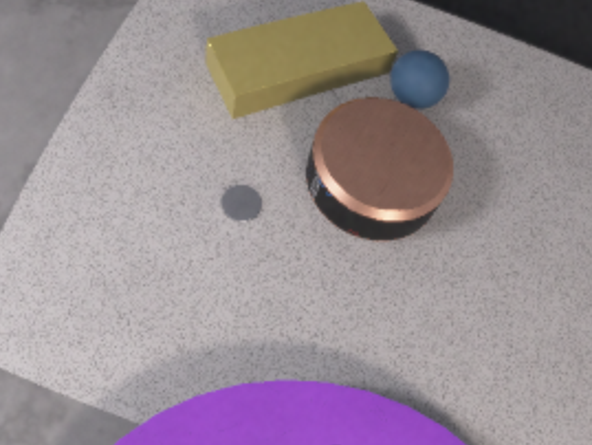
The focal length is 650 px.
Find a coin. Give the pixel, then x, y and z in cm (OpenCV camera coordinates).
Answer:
(240, 203), at (-3.2, -1.1, 38.0)

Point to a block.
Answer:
(298,58)

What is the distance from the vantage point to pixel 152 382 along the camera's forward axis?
1.078 ft

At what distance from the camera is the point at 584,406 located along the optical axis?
1.151ft

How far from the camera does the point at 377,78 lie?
440 mm

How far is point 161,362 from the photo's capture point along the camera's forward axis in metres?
0.334

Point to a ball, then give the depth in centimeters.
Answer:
(419, 80), 40.0 centimeters

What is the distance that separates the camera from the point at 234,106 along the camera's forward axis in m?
0.395

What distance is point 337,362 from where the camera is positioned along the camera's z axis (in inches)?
13.66

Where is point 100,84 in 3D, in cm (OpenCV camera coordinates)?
(-12.9, -8.7, 40.5)

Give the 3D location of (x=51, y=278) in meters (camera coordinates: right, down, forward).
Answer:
(-0.136, 0.032, 0.345)

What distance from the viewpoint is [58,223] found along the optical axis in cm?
35.9

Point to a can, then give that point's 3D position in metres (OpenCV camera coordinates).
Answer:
(379, 168), at (0.047, -0.030, 0.364)

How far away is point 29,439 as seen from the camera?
12.09 inches
